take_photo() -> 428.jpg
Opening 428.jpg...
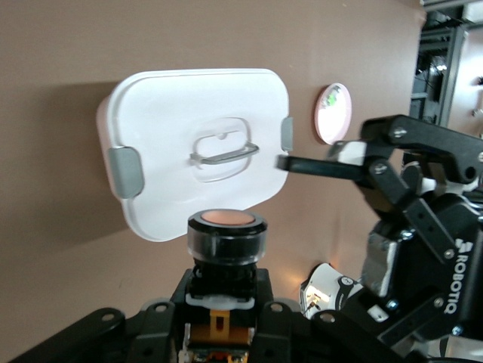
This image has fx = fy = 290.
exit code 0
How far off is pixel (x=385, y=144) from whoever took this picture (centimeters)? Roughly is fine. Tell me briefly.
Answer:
Around 18 centimetres.
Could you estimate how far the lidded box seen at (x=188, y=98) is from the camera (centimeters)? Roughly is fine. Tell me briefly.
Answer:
Its depth is about 40 centimetres.
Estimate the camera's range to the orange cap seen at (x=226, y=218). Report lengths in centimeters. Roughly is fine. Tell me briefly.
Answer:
I'd say 14 centimetres.
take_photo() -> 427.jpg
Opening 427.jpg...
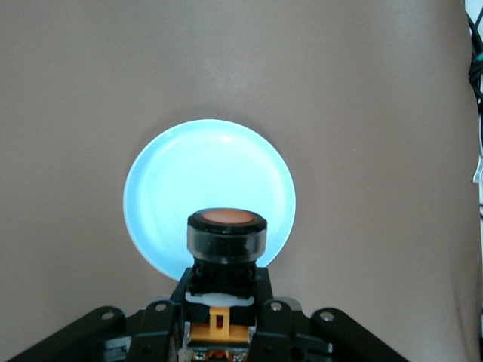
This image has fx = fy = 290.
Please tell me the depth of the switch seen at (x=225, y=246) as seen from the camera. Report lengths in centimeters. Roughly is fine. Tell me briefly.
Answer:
Estimated at 12 centimetres.
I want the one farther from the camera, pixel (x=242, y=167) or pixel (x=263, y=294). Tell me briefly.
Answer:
Pixel (x=242, y=167) is the farther one.
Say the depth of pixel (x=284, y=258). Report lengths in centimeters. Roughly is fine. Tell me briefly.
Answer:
Around 35 centimetres.
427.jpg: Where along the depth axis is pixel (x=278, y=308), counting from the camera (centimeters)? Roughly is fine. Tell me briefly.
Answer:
It's roughly 12 centimetres from the lens.
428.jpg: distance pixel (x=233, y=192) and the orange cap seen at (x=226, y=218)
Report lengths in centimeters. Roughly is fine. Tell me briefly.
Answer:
It's about 36 centimetres.
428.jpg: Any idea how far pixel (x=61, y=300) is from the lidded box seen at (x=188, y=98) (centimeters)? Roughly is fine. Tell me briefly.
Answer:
Looks like 41 centimetres.
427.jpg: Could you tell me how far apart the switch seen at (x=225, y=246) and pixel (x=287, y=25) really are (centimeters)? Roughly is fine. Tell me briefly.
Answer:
Just about 28 centimetres.
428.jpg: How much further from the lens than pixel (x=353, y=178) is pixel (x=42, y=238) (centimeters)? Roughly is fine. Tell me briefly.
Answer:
Roughly 27 centimetres.
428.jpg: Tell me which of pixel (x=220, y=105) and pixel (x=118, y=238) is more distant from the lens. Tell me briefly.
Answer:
Pixel (x=118, y=238), I'd say.
